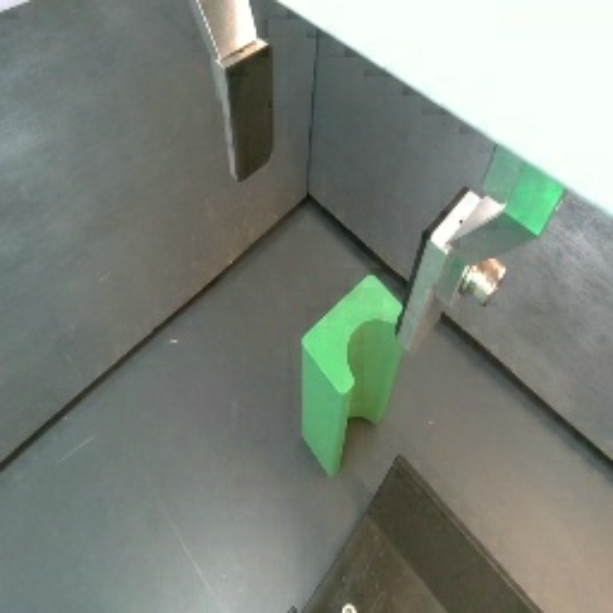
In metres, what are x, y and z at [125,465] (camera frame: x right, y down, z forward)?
(-0.133, 0.090, 0.284)

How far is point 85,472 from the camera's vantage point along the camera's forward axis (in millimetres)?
282

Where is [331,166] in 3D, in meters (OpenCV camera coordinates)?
(0.034, -0.113, 0.396)

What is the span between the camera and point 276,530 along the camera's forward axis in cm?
26.3

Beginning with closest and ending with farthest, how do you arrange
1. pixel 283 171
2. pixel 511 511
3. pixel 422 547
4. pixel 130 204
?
pixel 422 547
pixel 511 511
pixel 130 204
pixel 283 171

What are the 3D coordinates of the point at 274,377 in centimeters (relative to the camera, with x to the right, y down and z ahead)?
(-2.1, 4.3, 31.8)

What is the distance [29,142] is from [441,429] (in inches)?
14.03

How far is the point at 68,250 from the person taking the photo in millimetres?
295

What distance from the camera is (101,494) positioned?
27.5 centimetres

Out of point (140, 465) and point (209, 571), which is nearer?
point (209, 571)

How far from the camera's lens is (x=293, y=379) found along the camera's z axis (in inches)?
12.48

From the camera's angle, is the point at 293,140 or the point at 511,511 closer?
the point at 511,511

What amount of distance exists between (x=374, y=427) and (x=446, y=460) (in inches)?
2.22

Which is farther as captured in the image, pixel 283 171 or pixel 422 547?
pixel 283 171

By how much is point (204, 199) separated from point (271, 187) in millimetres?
72

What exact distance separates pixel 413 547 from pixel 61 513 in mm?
248

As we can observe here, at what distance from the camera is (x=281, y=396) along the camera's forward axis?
1.017 ft

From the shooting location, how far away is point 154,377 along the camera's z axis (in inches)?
12.56

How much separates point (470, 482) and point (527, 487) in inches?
1.66

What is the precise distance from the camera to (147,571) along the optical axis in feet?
0.825

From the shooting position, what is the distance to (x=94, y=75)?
29.9 cm

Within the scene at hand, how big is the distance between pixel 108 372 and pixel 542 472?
1.156 ft

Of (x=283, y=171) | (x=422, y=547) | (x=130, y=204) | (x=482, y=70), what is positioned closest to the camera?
(x=482, y=70)
